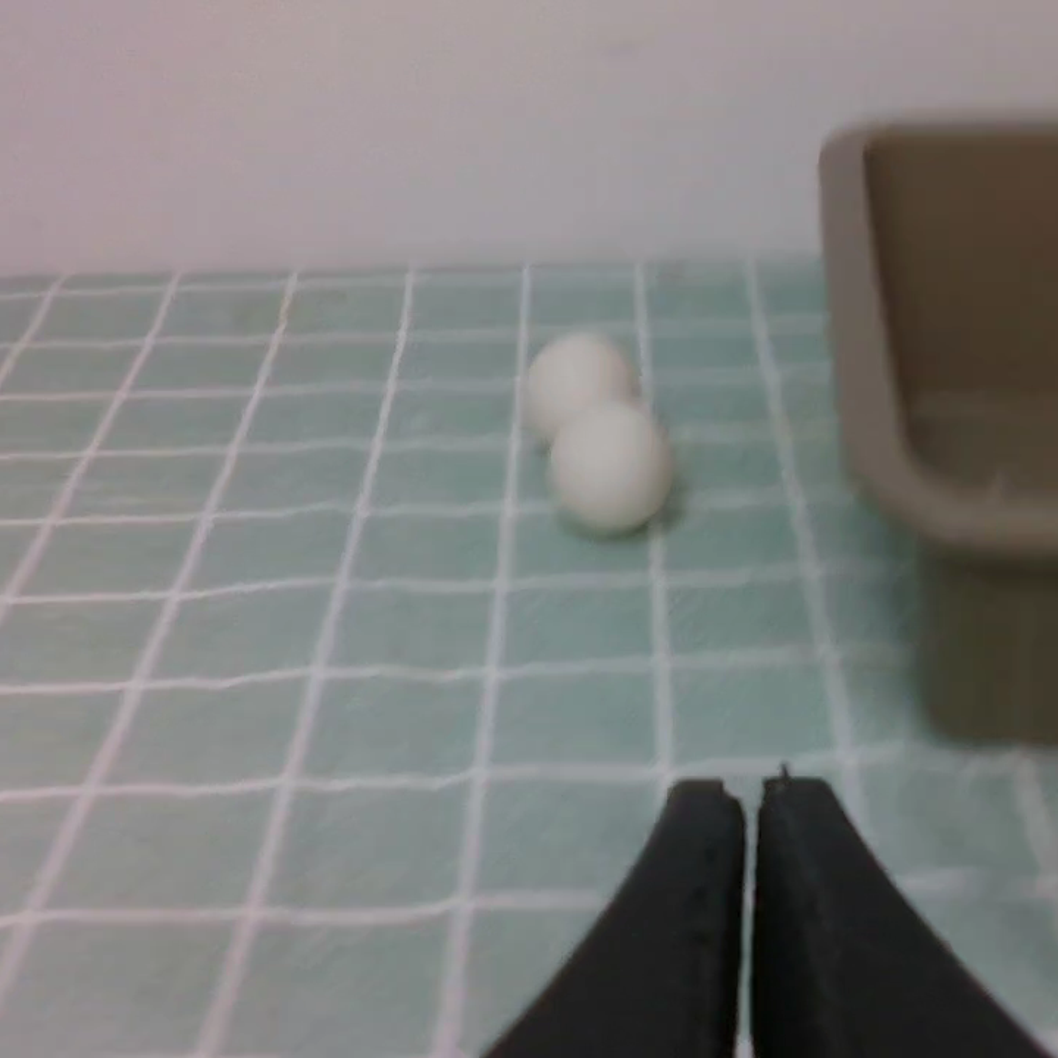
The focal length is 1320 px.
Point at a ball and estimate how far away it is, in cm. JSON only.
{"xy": [613, 465], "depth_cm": 40.5}
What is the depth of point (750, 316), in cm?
54.4
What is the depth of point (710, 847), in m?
0.100
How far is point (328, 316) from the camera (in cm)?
53.4
